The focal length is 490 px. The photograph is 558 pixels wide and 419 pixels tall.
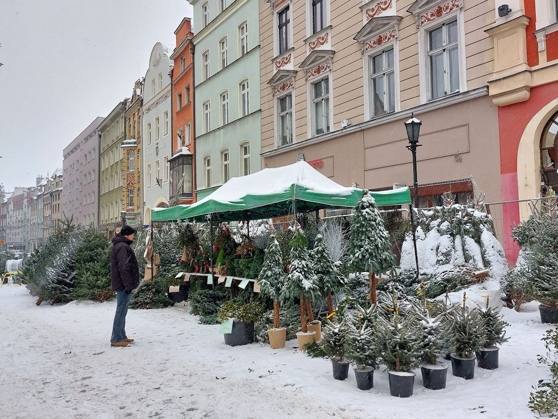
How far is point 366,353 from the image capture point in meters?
5.03

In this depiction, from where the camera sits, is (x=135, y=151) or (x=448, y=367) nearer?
(x=448, y=367)

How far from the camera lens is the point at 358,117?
15914 millimetres

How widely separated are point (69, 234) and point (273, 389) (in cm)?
1224

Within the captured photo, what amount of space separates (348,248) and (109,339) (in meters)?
4.30

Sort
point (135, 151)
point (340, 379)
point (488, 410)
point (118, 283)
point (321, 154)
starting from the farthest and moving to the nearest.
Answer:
point (135, 151)
point (321, 154)
point (118, 283)
point (340, 379)
point (488, 410)

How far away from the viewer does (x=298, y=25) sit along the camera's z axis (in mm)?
19094

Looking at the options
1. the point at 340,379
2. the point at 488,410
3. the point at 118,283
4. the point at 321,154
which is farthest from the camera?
the point at 321,154

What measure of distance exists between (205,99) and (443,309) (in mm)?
23440

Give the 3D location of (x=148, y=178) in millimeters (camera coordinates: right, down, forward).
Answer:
(-9653, -2281, 36719)

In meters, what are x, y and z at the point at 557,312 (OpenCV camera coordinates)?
(4.06, 1.49, 7.21)

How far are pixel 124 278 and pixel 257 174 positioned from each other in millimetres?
4101

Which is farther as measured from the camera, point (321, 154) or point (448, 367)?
point (321, 154)

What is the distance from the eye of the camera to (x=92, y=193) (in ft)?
178

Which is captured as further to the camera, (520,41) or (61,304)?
(61,304)

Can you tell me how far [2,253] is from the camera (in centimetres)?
2970

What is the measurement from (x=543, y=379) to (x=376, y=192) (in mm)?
5508

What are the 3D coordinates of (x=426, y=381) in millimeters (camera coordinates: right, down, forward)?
(1472, 1713, 4930)

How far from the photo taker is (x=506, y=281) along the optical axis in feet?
29.3

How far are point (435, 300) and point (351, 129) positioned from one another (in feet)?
32.9

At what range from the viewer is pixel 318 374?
18.4ft

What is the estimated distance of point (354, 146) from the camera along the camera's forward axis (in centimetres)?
1605

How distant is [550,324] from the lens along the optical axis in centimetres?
730
